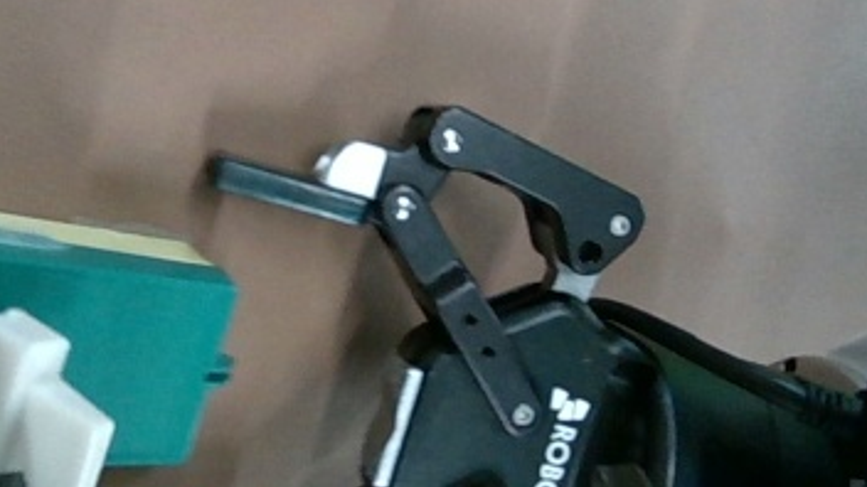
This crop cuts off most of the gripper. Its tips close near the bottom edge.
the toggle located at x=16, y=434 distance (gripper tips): 2.0 inches
